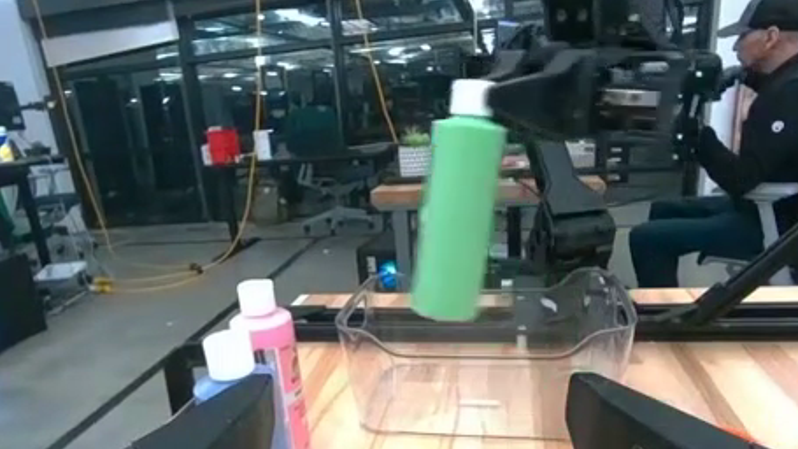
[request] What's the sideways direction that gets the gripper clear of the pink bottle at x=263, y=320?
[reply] right
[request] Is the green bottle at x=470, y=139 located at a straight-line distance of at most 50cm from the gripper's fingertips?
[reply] Yes
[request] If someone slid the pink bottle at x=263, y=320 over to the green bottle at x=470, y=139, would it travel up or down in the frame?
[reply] up
